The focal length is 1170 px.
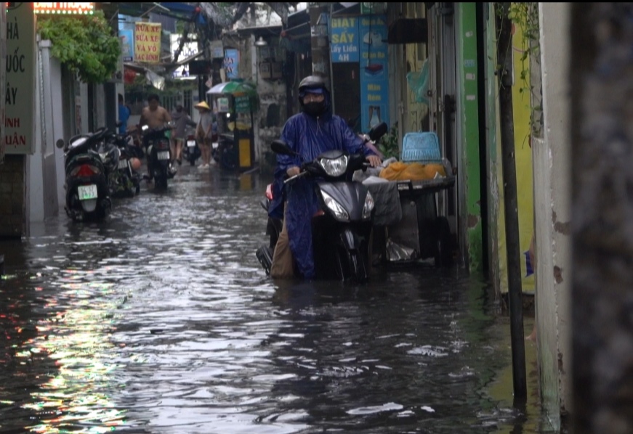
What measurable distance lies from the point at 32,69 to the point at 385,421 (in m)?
8.89

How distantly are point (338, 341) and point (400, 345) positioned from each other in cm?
39

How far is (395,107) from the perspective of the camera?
2027 cm

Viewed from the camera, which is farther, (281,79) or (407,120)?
(281,79)

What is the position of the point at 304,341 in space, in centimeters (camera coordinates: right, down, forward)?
(-7, 73, 683)

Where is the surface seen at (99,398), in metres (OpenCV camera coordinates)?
(-1.01, 0.84, 5.41)

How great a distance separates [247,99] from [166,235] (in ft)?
62.8

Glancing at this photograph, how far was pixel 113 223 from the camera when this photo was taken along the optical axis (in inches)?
618

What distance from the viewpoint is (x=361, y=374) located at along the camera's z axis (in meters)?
5.84

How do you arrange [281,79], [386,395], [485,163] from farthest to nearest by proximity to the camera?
[281,79] → [485,163] → [386,395]

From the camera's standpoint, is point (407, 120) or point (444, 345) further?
point (407, 120)

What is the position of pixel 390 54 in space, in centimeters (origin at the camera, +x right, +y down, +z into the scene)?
(131, -288, 2066)

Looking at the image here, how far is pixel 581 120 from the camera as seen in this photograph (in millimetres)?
1088

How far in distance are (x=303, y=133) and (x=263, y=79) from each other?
76.5 feet

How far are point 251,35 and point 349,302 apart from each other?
27865 mm

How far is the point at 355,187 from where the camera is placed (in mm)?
9469

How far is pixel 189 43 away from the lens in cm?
4875

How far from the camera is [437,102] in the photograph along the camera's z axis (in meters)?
12.3

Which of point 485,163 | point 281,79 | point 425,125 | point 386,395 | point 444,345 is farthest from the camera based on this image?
point 281,79

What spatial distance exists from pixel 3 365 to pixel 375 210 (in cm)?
415

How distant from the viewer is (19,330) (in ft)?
24.5

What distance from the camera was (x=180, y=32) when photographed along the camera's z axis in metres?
52.9

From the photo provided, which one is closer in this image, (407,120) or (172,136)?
(407,120)
